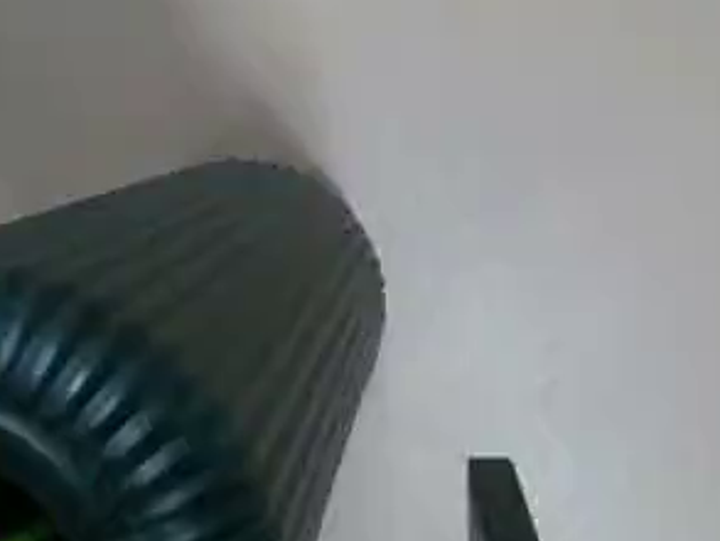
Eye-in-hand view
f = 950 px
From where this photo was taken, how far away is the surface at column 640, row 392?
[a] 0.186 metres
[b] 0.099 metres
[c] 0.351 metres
[c] 0.351 metres
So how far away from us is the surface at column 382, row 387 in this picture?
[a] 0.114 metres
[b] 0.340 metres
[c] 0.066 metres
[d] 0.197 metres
[b] 0.340 metres
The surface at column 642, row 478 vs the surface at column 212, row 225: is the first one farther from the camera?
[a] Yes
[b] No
[a] Yes
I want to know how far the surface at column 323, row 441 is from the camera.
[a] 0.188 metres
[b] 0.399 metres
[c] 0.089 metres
[a] 0.188 metres
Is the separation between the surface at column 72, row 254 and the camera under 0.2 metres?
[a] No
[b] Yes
[b] Yes
